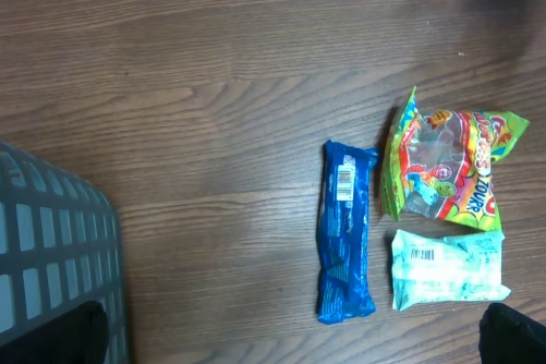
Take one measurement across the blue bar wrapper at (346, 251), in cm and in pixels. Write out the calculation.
Physical span: about 17.6 cm
Opposite edges: (345, 317), (348, 146)
Span in the image = sqrt((348 - 345)^2 + (317 - 146)^2) = 171 px
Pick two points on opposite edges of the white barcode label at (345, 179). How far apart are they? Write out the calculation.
Physical span: about 3.7 cm
Opposite edges: (344, 201), (346, 165)
Span in the image = sqrt((346 - 344)^2 + (201 - 165)^2) = 36 px
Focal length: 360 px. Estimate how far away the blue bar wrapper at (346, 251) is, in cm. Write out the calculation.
Depth = focal length * physical span / span in the image = 360 * 17.6 / 171 = 37.1 cm
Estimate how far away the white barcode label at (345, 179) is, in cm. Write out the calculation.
Depth = focal length * physical span / span in the image = 360 * 3.7 / 36 = 37.0 cm
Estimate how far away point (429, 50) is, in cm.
40.6
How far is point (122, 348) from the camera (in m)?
0.343
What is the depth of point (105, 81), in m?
0.383
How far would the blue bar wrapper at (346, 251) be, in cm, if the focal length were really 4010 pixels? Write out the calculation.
Depth = focal length * physical span / span in the image = 4010 * 17.6 / 171 = 412.7 cm
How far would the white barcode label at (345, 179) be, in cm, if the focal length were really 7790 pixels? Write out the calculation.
Depth = focal length * physical span / span in the image = 7790 * 3.7 / 36 = 800.6 cm
